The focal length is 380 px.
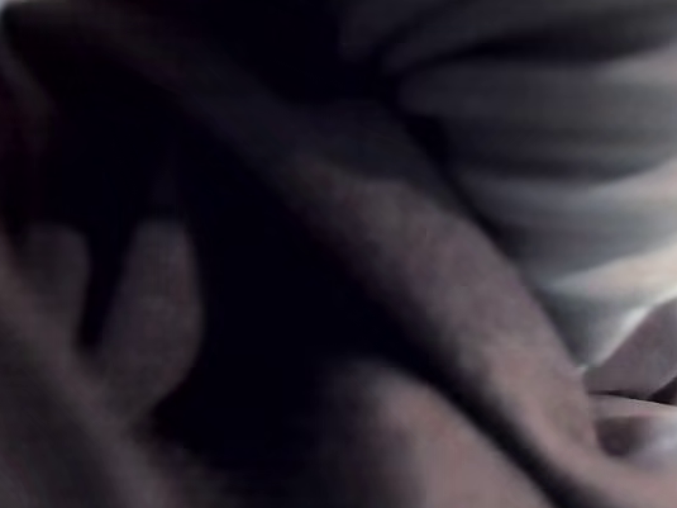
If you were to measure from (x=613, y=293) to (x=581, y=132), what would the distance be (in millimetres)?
31

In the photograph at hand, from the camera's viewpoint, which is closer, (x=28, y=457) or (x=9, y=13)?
(x=28, y=457)

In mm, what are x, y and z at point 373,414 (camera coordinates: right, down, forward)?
(5, 22, 49)

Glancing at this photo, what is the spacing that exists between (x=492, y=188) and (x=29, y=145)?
87mm

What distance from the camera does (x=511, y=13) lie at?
0.056 metres

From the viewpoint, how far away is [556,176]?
6.1cm

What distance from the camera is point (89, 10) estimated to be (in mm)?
69

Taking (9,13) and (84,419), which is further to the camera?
(9,13)

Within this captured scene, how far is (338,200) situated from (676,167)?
0.224 ft

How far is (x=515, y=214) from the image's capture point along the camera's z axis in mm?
64

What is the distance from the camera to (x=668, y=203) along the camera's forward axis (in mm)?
65

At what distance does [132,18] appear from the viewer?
0.071 m

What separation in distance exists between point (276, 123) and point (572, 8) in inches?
1.98

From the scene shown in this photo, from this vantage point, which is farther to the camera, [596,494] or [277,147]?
[277,147]

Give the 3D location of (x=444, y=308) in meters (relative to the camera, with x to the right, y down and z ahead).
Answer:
(0.016, 0.008, 0.055)

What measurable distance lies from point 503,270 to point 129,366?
0.194ft

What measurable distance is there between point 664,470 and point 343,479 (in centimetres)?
5.5

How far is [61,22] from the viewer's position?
0.069 m

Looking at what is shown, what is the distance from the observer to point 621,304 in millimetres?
73

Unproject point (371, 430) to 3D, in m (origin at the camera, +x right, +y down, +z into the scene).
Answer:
(0.004, 0.023, 0.048)

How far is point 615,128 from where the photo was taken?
69 millimetres
